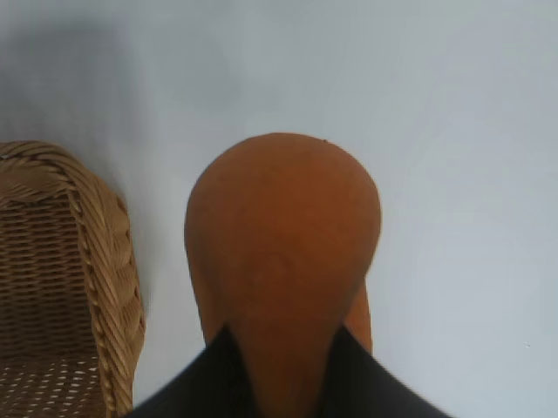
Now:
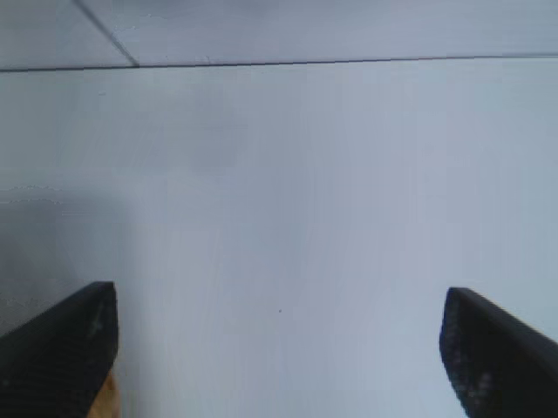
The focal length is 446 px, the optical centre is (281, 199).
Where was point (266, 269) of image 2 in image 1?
[259, 96]
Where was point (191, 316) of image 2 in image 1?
[185, 147]
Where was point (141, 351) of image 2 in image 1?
[139, 182]
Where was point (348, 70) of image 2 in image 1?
out of view
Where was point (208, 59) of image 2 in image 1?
out of view
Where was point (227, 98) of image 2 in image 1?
out of view
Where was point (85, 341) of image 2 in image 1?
on the gripper
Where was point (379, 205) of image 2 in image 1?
[382, 17]
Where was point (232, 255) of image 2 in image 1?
[223, 83]
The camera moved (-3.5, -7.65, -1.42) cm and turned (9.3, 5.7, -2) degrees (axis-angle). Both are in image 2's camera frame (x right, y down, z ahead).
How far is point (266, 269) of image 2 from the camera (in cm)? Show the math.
Same point in image 1: (259, 96)
Lens distortion: small
Corrected for the turn = (259, 96) rotated by (-9.3, -5.7, 2) degrees = (217, 168)
Parallax in y = 168 - 269 = -101 px
Pixels from centre = 168 - 199 = -31 px
Depth = (focal length * move down - pixels from centre * move ahead) / parallax = (446 * (-7.65) - (-31) * (-1.42)) / (-101) = (-3411.9 - 44.02) / (-101) = -3455.92 / (-101) = 34.2 cm
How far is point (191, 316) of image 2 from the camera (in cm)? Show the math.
Same point in image 1: (185, 147)
Lens distortion: small
Corrected for the turn = (185, 147) rotated by (-9.3, -5.7, 2) degrees = (139, 215)
Parallax in y = 215 - 316 = -101 px
Pixels from centre = 215 - 199 = 16 px
Depth = (focal length * move down - pixels from centre * move ahead) / parallax = (446 * (-7.65) - 16 * (-1.42)) / (-101) = (-3411.9 - (-22.72)) / (-101) = -3389.18 / (-101) = 33.6 cm
